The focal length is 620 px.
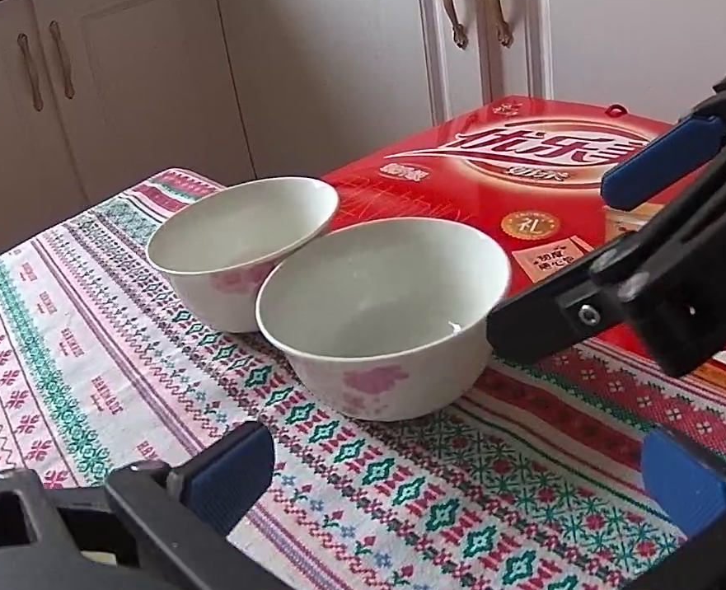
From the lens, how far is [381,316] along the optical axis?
0.30 metres

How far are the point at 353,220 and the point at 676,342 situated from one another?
362mm

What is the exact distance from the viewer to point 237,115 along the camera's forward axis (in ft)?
4.06

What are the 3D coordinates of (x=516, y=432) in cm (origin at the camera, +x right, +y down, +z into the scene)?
(6.2, 5.7, 24.2)

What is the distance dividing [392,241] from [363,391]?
0.10 meters

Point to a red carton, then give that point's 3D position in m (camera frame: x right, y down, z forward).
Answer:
(576, 200), at (0.153, -0.069, 0.421)

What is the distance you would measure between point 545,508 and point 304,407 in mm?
120

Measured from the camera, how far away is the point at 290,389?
0.963 ft

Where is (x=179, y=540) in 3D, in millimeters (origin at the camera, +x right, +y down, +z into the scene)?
(-27, 34, 79)

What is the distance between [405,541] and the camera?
0.21 m

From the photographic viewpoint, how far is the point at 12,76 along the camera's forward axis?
879 millimetres

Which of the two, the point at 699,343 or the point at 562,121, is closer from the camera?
the point at 699,343

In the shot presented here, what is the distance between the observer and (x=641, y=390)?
0.797 feet

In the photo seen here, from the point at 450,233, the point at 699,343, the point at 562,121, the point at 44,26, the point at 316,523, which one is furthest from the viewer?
the point at 44,26

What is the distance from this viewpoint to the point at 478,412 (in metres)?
0.26

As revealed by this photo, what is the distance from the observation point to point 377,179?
492mm

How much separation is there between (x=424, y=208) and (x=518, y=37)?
15.54 inches

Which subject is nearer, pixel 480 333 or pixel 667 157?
pixel 667 157
